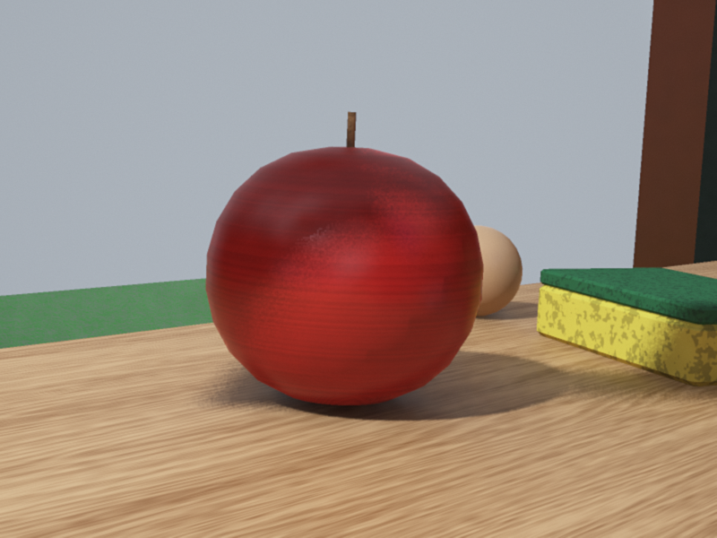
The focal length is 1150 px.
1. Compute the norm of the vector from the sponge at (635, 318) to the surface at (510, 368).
4.9 cm
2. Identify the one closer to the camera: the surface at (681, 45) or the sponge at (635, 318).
the sponge at (635, 318)
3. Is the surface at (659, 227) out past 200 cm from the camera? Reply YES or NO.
YES
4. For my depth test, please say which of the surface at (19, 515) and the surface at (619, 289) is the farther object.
the surface at (619, 289)
